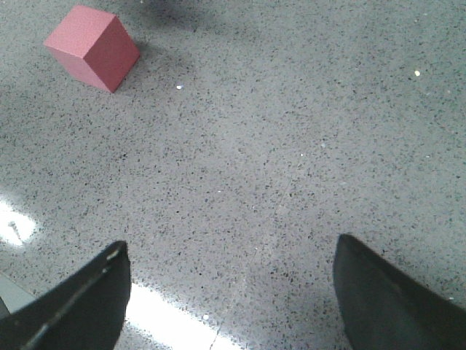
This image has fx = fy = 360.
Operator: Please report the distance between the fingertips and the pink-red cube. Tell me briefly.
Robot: Estimated at 320 millimeters.
